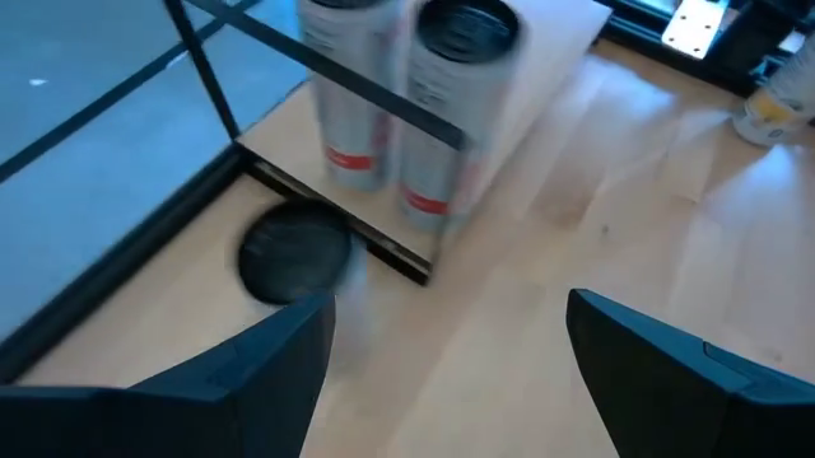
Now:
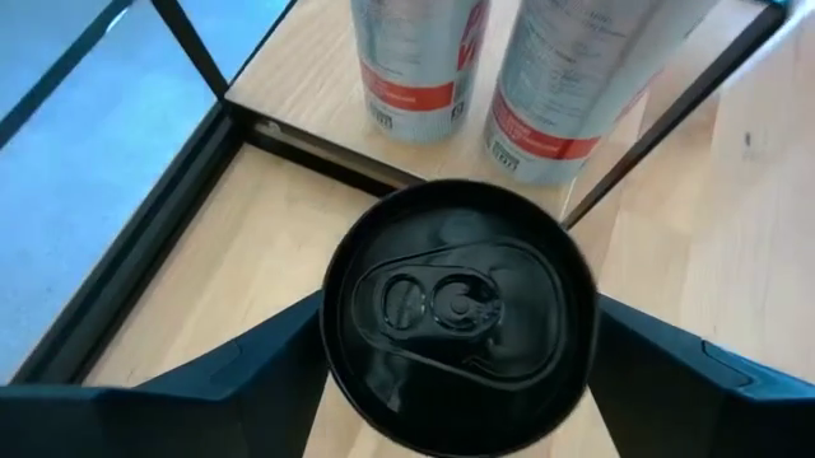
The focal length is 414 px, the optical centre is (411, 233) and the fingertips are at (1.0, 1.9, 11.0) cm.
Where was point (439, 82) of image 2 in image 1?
[361, 154]
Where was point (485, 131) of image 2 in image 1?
[397, 190]
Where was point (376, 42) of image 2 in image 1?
[325, 125]
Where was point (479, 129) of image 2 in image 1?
[395, 188]
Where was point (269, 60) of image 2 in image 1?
[273, 121]
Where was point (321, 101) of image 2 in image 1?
[300, 153]
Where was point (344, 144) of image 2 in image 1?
[307, 184]
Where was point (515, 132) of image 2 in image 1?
[406, 193]
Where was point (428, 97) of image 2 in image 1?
[355, 162]
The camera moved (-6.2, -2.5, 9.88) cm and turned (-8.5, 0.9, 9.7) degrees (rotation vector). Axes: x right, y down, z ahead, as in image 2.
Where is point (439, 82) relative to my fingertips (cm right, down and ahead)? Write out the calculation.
Same point in image 1: (361, 154)
Lens distortion: small
Corrected for the turn = (361, 154) rotated by (8.5, -0.9, -9.7) degrees = (334, 99)
Parallax in x = 334 − 439 = -105 px
Pixels from centre = 334 − 411 = -77 px
Depth = (focal length × move right − pixels from centre × move ahead) / parallax = (414 × (-6.2) − (-77) × 9.88) / (-105) = (-2566.8 − (-760.76)) / (-105) = -1806.04 / (-105) = 17.2 cm
Right of the camera = (x − centre x) × depth / focal length = (439 − 411) × 17.2 / 414 = 1.2 cm
Down from the camera = (y − centre y) × depth / focal length = (82 − 233) × 17.2 / 414 = -6.3 cm
Offset = (right, down, depth) − fingertips = (1.2, -6.3, 17.2) − (1.0, 1.9, 11.0) = (0.2, -8.2, 6.2) cm
If I closed now, would that point be between the fingertips? no
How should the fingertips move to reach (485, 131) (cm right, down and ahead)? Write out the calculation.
Same point in image 1: (397, 190)
Lens distortion: small
Corrected for the turn = (397, 190) rotated by (8.5, -0.9, -9.7) degrees = (378, 130)
Parallax in x = 378 − 485 = -107 px
Pixels from centre = 378 − 411 = -33 px
Depth = (focal length × move right − pixels from centre × move ahead) / parallax = (414 × (-6.2) − (-33) × 9.88) / (-107) = (-2566.8 − (-326.04)) / (-107) = -2240.76 / (-107) = 20.9 cm
Right of the camera = (x − centre x) × depth / focal length = (485 − 411) × 20.9 / 414 = 3.7 cm
Down from the camera = (y − centre y) × depth / focal length = (131 − 233) × 20.9 / 414 = -5.1 cm
Offset = (right, down, depth) − fingertips = (3.7, -5.1, 20.9) − (1.0, 1.9, 11.0) = (2.7, -7.0, 9.9) cm
If I closed now, would that point be between the fingertips? no
